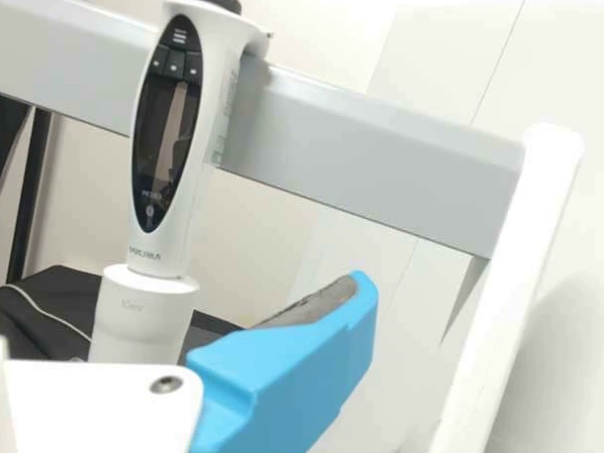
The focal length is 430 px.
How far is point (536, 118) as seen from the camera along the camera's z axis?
10.32 inches

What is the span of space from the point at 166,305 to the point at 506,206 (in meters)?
0.145

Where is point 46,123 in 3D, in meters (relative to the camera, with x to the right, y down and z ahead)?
(-0.644, -0.260, 1.106)

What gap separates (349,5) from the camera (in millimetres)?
868

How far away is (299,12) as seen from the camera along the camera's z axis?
88.3 cm

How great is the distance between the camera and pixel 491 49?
11.91 inches

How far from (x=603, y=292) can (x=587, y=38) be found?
142 millimetres

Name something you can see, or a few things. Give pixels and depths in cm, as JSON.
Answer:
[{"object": "thick white sleeve", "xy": [142, 321], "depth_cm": 16.7}, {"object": "grey crossbar", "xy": [381, 154], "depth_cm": 18.6}]

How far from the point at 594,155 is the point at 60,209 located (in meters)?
1.212

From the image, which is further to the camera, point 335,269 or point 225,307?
point 225,307

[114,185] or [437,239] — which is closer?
[437,239]

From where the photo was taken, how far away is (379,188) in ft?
0.616

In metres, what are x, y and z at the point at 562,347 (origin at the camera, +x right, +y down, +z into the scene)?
(0.135, 0.063, 0.225)

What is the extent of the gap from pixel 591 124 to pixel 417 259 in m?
0.141

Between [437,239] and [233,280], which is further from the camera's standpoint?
[233,280]

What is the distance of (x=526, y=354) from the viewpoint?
0.794ft

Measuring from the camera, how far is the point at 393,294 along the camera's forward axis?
34.3 cm

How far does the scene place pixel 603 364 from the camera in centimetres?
20.8
